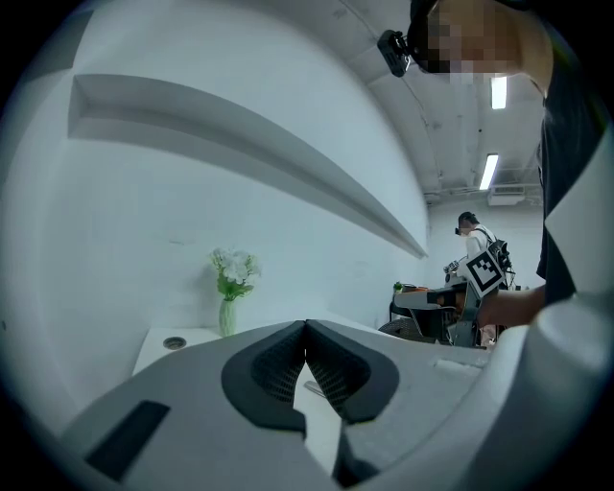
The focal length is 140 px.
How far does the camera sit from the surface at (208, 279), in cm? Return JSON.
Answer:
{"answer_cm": 43.5}
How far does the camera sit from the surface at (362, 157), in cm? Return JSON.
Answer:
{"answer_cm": 80.4}
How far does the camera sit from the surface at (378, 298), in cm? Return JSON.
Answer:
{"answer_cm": 135.2}
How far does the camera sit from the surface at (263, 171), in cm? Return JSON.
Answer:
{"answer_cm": 55.9}
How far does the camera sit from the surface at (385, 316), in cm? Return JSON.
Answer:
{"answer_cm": 154.5}
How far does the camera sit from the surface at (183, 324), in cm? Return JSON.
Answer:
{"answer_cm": 36.6}
